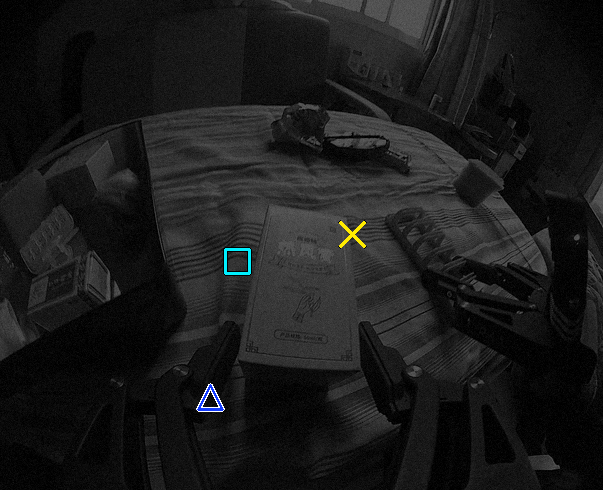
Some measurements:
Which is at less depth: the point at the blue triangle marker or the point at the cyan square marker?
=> The point at the blue triangle marker
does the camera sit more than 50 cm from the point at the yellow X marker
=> No
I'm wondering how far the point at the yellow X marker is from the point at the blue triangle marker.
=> 17.7 cm
